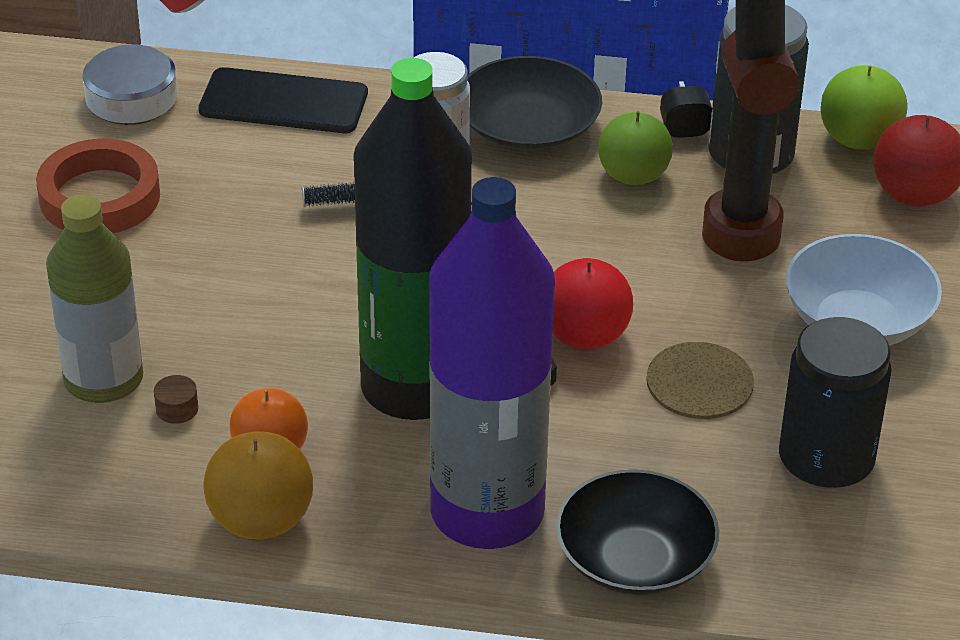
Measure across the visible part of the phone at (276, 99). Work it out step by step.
Real size ≈ 14.8 cm
Edges: (205, 91), (362, 109)
Size in the image = sqrt((362 - 205)^2 + (109 - 91)^2) = 158 px
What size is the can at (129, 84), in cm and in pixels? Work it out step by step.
Real size ≈ 8.3 cm
Edges: (84, 89), (176, 79)
Size in the image = sqrt((176 - 84)^2 + (89 - 79)^2) = 93 px
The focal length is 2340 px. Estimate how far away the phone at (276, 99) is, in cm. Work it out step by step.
Distance from the camera = focal length * real size / size in the image = 2340 * 14.8 / 158 = 219.2 cm
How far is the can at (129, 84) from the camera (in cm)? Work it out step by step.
Distance from the camera = focal length * real size / size in the image = 2340 * 8.3 / 93 = 208.8 cm
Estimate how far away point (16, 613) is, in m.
2.73
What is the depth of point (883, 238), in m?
1.98
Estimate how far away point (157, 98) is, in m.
2.13
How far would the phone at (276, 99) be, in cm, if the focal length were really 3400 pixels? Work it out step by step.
Distance from the camera = focal length * real size / size in the image = 3400 * 14.8 / 158 = 318.5 cm
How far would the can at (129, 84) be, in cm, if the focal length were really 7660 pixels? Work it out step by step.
Distance from the camera = focal length * real size / size in the image = 7660 * 8.3 / 93 = 683.6 cm
